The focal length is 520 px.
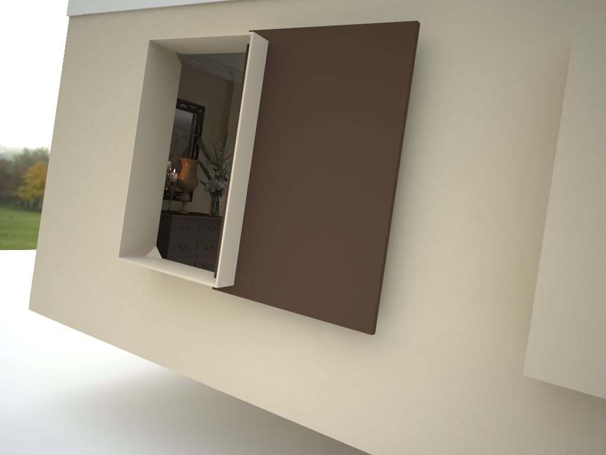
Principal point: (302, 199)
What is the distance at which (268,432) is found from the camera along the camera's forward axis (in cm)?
418

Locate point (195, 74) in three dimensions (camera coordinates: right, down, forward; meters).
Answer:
(-1.08, -1.26, 5.28)

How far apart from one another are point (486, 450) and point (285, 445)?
2.13 metres

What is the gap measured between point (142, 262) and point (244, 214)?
740 mm

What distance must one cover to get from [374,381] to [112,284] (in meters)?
1.99

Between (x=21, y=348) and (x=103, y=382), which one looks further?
(x=21, y=348)

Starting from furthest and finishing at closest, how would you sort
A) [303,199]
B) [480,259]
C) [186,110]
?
[186,110], [303,199], [480,259]

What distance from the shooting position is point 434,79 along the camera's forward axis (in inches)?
98.4

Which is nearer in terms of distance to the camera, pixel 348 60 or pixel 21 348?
pixel 348 60

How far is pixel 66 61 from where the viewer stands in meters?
4.06

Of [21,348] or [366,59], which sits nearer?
[366,59]

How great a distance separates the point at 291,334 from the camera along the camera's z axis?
282 centimetres

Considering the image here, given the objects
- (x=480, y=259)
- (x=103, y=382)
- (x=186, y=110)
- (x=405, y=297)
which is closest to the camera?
(x=480, y=259)

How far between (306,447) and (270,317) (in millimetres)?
1694

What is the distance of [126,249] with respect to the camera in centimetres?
323

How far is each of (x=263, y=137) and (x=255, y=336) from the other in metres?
1.11

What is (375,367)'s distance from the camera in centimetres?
255

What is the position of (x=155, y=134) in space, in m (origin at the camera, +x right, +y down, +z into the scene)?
(-0.93, -0.41, 3.31)

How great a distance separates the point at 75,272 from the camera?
3820 millimetres

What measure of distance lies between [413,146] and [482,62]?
0.49 metres

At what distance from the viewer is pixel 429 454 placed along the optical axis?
7.84ft

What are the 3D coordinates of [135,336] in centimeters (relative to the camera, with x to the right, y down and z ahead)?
(-110, 90, 345)

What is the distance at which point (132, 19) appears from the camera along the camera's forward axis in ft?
12.1
